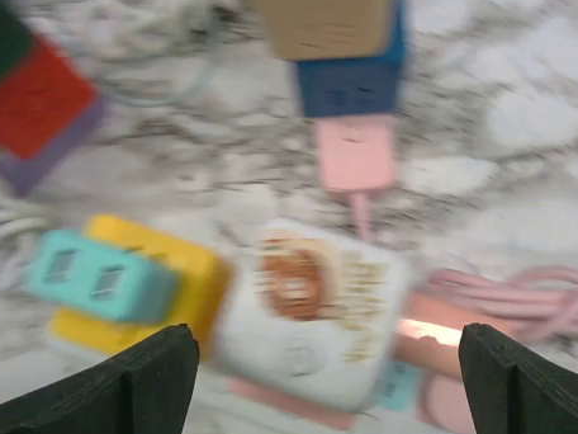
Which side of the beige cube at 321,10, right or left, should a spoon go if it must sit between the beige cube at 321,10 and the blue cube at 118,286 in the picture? left
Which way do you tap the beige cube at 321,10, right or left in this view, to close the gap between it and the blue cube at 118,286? left
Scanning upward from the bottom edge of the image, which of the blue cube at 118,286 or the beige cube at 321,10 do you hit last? the beige cube
